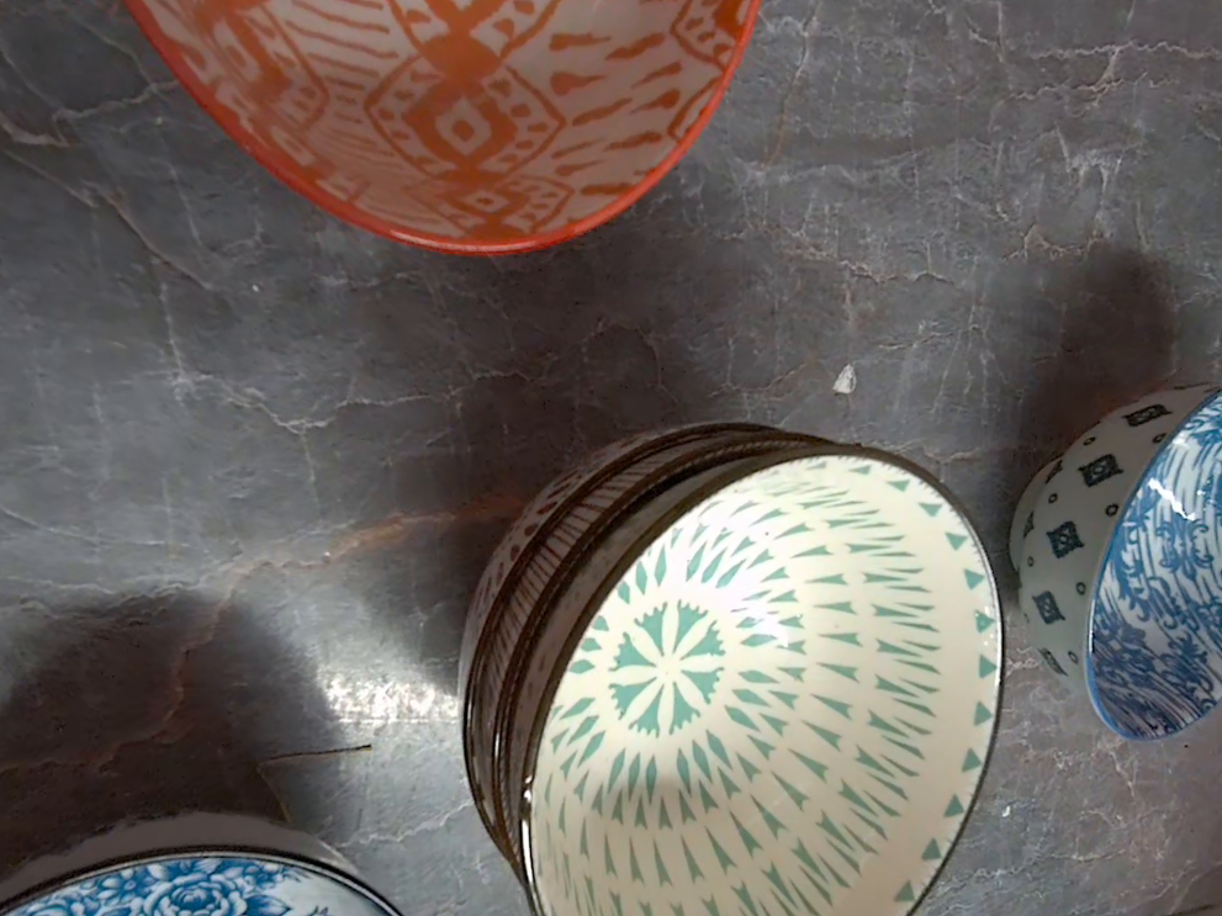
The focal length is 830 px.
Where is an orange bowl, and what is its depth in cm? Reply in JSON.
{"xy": [450, 14], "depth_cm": 17.5}
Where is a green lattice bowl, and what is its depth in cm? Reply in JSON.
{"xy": [739, 718], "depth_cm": 21.8}
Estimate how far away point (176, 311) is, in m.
0.18
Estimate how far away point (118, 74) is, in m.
0.16
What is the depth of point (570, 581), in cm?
15.1
